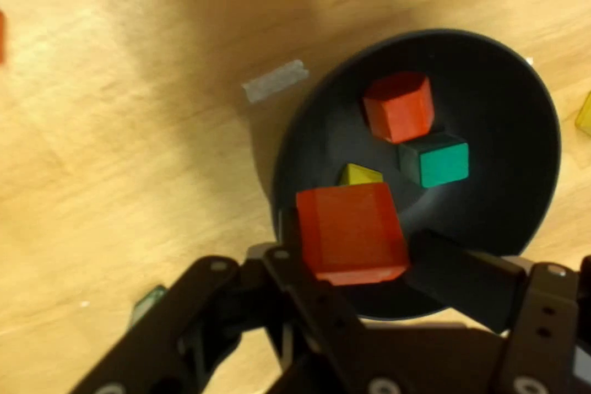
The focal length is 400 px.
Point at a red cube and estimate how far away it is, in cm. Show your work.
Pixel: (353, 223)
Opposite edges: (347, 185), (358, 284)
Apparent size = √((358 − 347)² + (284 − 185)²) = 100 px
True size ≈ 4.0 cm
Depth = focal length × true size / apparent size = 400 × 4.0 / 100 = 16.0 cm
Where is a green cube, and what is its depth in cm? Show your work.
Pixel: (443, 165)
Opposite edges: (400, 164), (468, 155)
Apparent size = √((468 − 400)² + (164 − 155)²) = 69 px
True size ≈ 4.4 cm
Depth = focal length × true size / apparent size = 400 × 4.4 / 69 = 25.5 cm
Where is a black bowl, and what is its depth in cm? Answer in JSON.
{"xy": [515, 192], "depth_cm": 25.8}
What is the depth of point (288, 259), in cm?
12.1
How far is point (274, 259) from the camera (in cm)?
12.1
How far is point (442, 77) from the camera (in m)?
0.247
